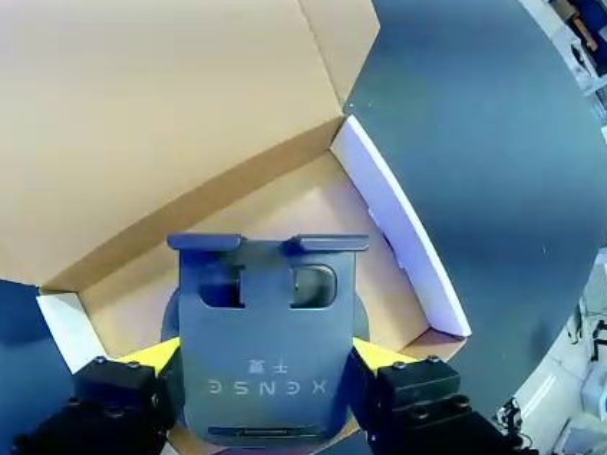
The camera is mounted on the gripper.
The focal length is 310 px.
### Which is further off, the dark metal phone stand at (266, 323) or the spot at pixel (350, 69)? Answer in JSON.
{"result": "spot at pixel (350, 69)"}

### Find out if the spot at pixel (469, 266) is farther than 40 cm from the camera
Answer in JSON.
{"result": false}

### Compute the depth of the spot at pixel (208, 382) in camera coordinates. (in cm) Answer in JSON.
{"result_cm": 9.2}

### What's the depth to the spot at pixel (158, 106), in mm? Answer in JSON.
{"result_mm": 107}

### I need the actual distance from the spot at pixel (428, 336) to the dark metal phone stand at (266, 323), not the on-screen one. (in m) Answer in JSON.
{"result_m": 0.127}

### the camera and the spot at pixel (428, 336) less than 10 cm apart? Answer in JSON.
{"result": false}

